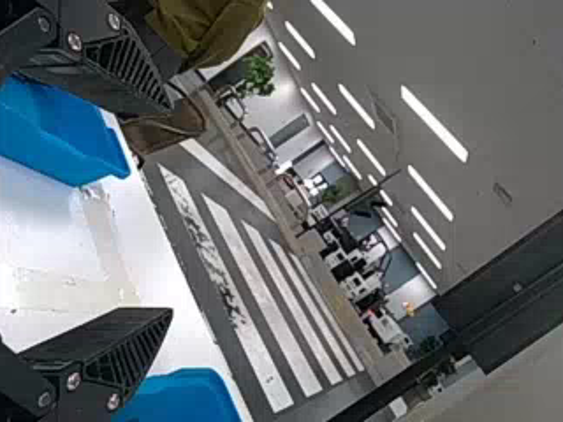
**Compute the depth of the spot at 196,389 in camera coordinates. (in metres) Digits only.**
0.42

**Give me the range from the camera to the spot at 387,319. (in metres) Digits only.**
8.79

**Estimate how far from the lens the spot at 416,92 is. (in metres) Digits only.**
4.58

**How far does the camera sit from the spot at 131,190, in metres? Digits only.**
0.74

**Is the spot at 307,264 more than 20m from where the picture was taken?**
no

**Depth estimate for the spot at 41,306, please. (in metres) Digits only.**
0.40

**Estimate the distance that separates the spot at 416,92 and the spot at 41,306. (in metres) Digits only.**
4.85

